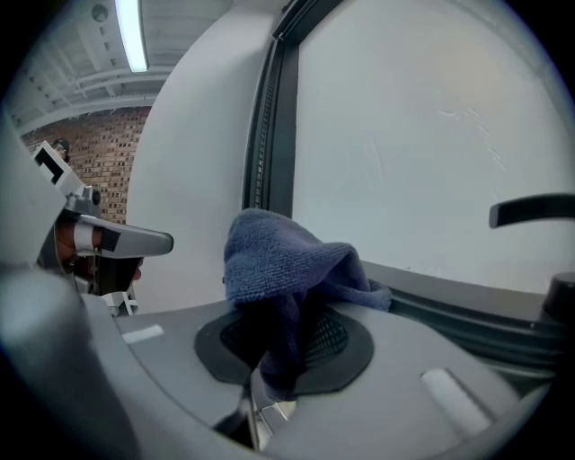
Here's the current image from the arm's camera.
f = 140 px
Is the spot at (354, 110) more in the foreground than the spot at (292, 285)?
No
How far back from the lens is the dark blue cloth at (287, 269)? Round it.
~7 centimetres
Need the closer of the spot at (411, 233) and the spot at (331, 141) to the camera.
The spot at (411, 233)
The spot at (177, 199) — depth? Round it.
~26 centimetres
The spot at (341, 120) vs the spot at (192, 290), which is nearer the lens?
The spot at (341, 120)
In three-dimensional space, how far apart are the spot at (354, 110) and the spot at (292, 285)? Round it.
~22 centimetres
